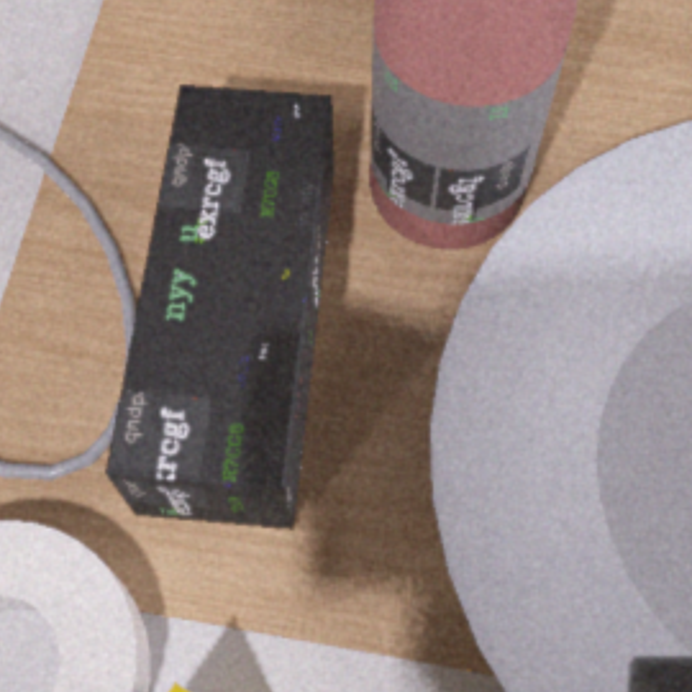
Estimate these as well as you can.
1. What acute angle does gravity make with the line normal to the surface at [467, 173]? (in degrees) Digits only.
90
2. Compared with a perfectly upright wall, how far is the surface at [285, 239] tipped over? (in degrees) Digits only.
90
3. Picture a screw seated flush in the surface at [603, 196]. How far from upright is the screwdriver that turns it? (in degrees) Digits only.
23
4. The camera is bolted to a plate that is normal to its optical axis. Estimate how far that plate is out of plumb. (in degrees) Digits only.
67
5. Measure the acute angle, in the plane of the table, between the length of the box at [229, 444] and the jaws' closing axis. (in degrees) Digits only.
84
